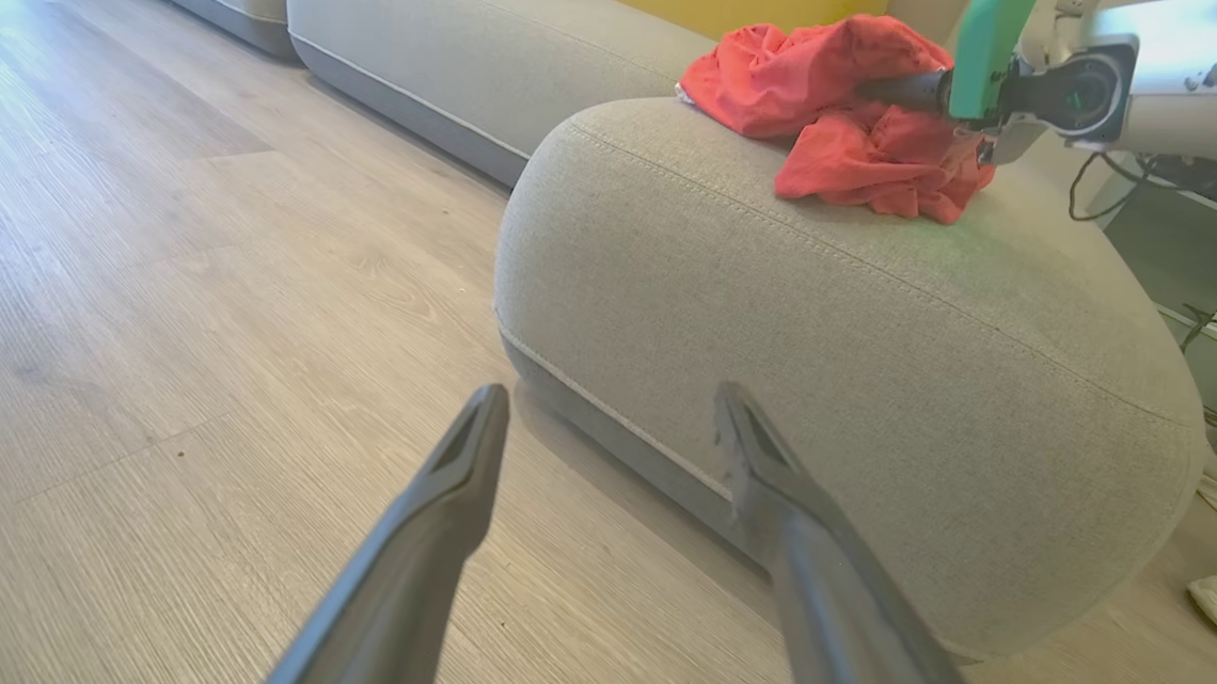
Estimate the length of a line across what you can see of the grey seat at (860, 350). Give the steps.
True size ~ 55.7 cm
Edge pixels: (516, 188), (1188, 504)
Size in pixels = sqrt((1188 - 516)**2 + (504 - 188)**2) = 743 px
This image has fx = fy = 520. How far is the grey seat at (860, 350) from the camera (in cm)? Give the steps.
Depth = focal length * true size / size in pixels = 520 * 55.7 / 743 = 39.0 cm
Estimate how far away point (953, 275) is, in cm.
34.8
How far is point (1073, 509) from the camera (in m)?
0.320
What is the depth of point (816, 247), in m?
0.376
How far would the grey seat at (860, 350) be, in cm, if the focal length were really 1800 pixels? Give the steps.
Depth = focal length * true size / size in pixels = 1800 * 55.7 / 743 = 134.9 cm
